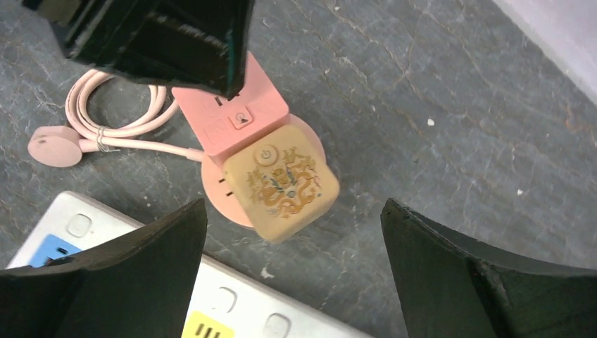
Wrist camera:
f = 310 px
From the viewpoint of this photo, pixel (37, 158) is 10.0 inches away.
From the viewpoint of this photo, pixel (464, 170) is 10.8 inches away.
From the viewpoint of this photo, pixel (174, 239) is 4.3 inches away.
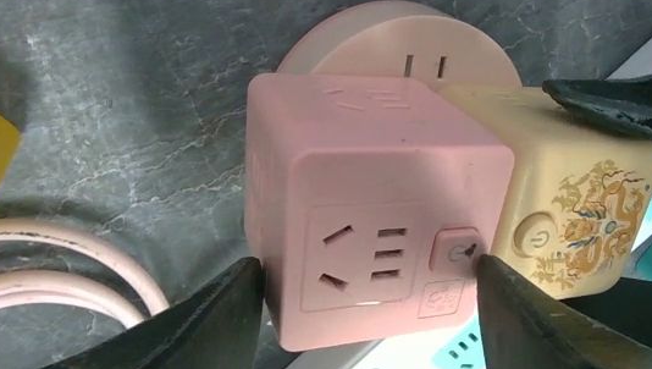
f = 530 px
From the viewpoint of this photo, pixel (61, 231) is 7.5 inches away.
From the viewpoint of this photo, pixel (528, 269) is 5.9 inches away.
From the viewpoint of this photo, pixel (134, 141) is 7.6 inches away.
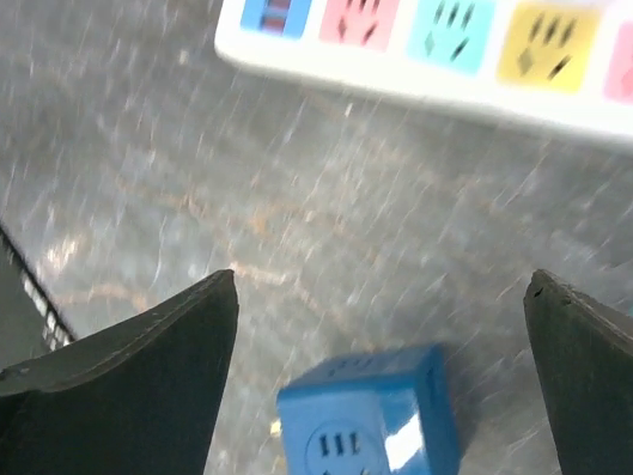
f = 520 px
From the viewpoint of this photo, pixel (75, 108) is 13.0 inches away.
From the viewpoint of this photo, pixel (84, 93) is 12.9 inches away.
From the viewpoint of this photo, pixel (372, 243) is 10.2 inches away.
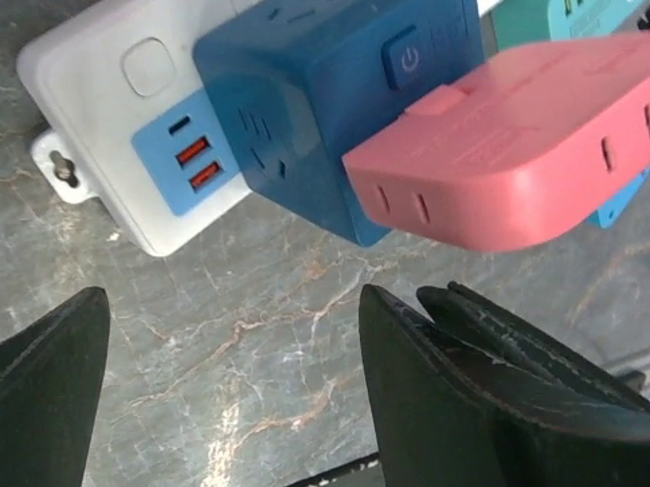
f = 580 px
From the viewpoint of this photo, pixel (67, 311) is 4.5 inches away.
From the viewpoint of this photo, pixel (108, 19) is 6.1 inches away.
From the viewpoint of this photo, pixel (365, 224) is 6.3 inches away.
